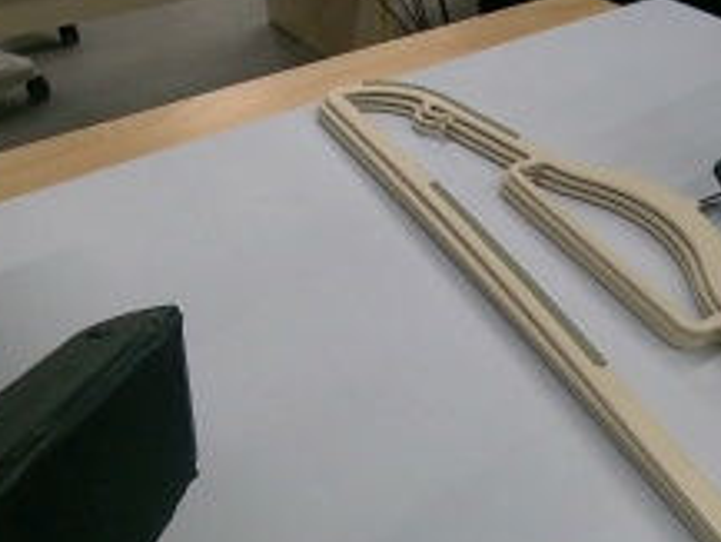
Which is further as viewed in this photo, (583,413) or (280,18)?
(280,18)

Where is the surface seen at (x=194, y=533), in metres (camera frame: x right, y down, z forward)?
(-0.056, 0.090, 0.251)

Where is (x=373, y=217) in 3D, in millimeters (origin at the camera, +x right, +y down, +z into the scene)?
(8, -29, 395)

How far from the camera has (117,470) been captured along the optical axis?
0.078 meters

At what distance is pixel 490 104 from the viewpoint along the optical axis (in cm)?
49.5

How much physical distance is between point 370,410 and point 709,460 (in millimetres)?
134

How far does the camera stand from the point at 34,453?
6.5 centimetres

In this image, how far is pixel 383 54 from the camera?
607 millimetres

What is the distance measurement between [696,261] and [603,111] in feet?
0.561

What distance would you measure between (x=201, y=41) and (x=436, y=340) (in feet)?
6.413

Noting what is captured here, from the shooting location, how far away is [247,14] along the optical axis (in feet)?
7.391

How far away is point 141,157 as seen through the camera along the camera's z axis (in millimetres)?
453

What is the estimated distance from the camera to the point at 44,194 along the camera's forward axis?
0.426 meters

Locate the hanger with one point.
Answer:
(636, 307)

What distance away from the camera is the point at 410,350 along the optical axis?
1.034 feet

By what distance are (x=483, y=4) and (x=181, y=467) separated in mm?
1621

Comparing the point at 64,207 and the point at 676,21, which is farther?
the point at 676,21

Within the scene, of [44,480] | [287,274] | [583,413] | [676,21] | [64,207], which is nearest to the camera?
[44,480]
